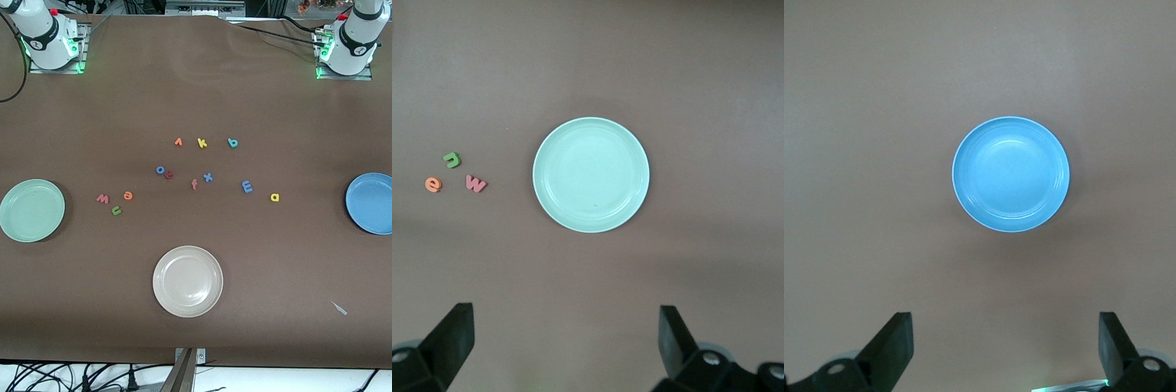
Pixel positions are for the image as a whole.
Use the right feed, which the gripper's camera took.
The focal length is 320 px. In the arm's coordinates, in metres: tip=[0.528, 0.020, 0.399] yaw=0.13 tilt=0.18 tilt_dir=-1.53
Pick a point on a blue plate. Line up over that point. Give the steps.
Blue plate: pixel (1012, 173)
Going straight down, the gripper lands at: (1024, 174)
Gap right in the picture: about -0.020 m
Gap up in the picture: about 0.003 m
Picture right, in the arm's axes = (cos(yaw), sin(yaw)) = (cos(0.13), sin(0.13)) = (0.992, 0.130)
Picture up, in the arm's axes = (-sin(yaw), cos(yaw)) = (-0.130, 0.992)
Move = gap right * picture right + gap up * picture up = -0.020 * (0.992, 0.130) + 0.003 * (-0.130, 0.992) = (-0.020, 0.000) m
Target = tip + move = (0.528, 0.020) + (-0.020, 0.000) = (0.508, 0.020) m
Length of the move = sqrt((-0.020)^2 + 0.000^2) = 0.02000 m
Lined up before moving (within 0.02 m)? 0.02000 >= 0.02, so no
